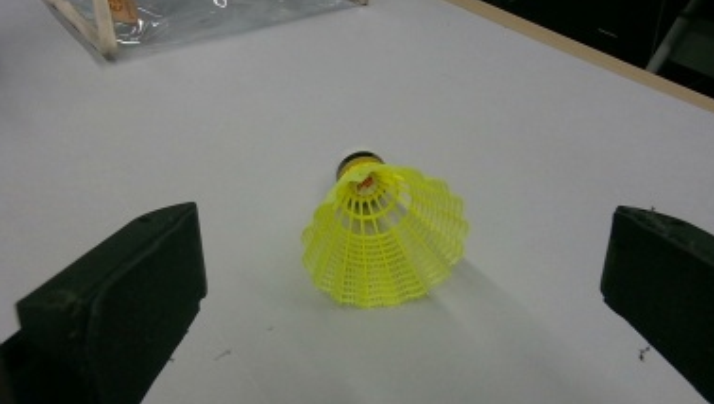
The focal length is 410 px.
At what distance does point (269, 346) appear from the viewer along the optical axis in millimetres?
159

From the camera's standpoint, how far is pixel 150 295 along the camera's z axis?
0.068m

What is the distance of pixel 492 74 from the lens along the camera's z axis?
328mm

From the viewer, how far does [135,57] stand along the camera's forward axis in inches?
11.96

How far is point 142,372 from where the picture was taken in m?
0.066

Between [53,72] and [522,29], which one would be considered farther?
[522,29]

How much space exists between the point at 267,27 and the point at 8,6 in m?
0.211

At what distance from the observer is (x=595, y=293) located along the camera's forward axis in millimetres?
186

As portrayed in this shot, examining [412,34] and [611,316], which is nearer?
[611,316]

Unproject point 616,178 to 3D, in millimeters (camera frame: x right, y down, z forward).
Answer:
(160, -15, 246)

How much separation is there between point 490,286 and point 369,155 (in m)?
0.084

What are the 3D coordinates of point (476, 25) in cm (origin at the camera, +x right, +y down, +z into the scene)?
(12.0, -17.6, 40.0)

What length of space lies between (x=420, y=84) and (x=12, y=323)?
270 mm

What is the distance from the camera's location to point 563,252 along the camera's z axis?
203 mm

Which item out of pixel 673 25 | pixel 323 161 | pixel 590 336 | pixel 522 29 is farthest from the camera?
pixel 673 25

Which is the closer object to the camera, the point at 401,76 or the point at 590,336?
the point at 590,336

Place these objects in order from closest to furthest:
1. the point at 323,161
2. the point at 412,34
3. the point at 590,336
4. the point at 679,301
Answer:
the point at 679,301
the point at 590,336
the point at 323,161
the point at 412,34

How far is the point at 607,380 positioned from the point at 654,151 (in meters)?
0.183

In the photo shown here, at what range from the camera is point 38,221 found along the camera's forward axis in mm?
192

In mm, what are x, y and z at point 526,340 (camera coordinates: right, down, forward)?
(70, 57, 168)

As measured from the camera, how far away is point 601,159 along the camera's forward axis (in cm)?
25.8

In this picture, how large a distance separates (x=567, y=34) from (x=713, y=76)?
60.1 cm

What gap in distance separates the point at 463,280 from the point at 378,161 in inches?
2.70
